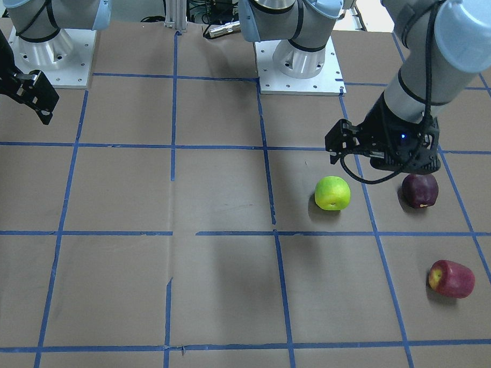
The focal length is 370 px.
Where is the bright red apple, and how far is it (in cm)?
(450, 278), 76.2 cm
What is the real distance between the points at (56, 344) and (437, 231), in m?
0.879
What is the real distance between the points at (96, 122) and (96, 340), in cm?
53.9
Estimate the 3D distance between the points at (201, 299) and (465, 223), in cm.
66.0
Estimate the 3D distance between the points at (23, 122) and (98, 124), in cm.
19.5
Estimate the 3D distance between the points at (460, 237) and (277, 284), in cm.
45.5
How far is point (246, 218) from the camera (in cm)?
87.9
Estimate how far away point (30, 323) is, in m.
0.743
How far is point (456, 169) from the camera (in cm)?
97.7
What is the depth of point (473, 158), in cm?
99.4
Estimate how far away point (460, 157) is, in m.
0.986
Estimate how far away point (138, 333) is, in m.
0.743
